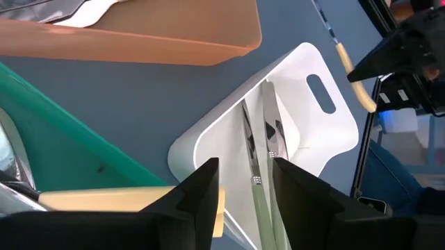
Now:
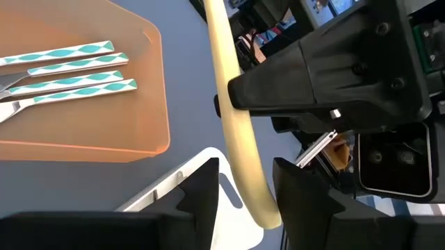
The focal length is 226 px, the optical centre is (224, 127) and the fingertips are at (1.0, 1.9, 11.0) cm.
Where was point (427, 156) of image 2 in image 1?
out of view
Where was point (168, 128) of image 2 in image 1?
[259, 22]
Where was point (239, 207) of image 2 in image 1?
[330, 113]
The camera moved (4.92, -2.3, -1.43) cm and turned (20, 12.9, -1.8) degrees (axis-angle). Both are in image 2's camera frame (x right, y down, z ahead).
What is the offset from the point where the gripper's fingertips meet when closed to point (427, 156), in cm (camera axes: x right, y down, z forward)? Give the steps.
In image 1: out of view, so can't triangulate
Depth by eye ≈ 12.6 cm
Right of the camera ≈ 11.5 cm
Down from the camera ≈ 1.6 cm
Offset = (right, down, depth) − fingertips = (11.5, 1.6, 12.6) − (1.0, 1.9, 11.0) = (10.5, -0.3, 1.6) cm
Between the fingers? no
